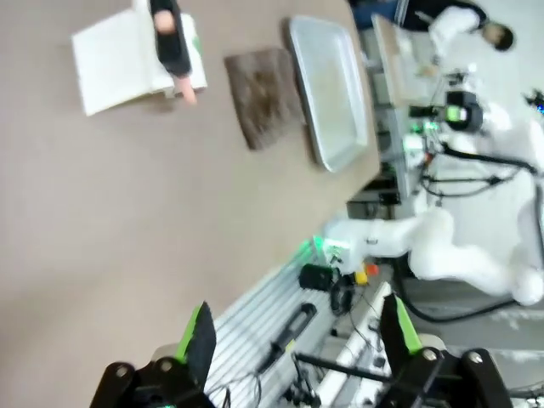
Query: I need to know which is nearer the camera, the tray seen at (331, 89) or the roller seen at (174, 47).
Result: the roller
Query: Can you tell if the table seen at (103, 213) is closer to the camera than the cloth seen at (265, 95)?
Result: yes
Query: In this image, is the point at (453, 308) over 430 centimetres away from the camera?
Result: no
